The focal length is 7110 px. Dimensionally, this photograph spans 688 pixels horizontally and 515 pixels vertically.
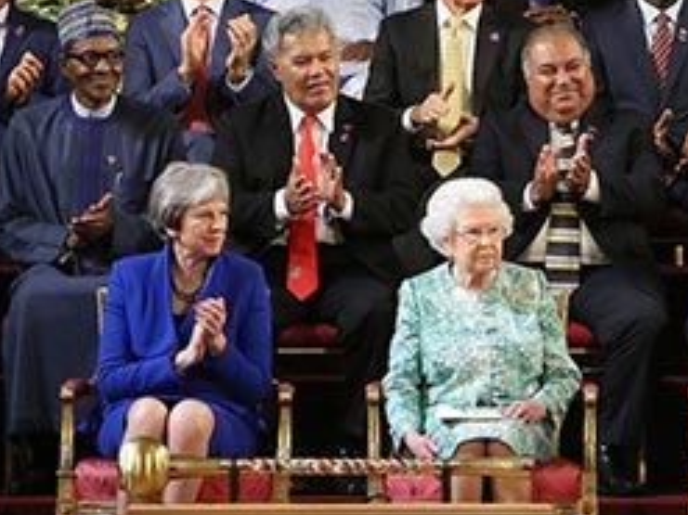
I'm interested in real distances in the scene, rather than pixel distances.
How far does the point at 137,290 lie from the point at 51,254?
1463mm

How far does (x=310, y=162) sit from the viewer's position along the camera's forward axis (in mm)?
19282

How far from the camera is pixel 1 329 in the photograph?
19959 mm

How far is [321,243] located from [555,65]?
800 millimetres

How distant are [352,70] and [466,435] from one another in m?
3.97

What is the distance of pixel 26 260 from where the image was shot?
1914 centimetres

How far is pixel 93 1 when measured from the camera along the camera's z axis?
68.3 feet

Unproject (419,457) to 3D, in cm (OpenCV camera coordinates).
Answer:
(18, 49, 1739)

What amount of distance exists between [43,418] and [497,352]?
144cm

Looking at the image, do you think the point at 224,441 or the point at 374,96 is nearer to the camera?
the point at 224,441

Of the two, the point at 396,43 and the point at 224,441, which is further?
the point at 396,43

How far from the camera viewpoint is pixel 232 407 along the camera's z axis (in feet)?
57.4

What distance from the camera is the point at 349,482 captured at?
18.9 metres

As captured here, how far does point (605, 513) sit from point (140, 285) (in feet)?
4.97

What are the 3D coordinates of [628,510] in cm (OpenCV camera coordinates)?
(73, 66, 1837)

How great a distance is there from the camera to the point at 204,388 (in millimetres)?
17547

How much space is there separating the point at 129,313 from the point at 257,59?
3.01 meters

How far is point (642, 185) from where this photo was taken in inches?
758

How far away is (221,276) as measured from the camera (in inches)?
694

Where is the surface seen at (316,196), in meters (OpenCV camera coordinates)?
(-0.07, -0.16, 18.89)

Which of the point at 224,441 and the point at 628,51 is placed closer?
the point at 224,441
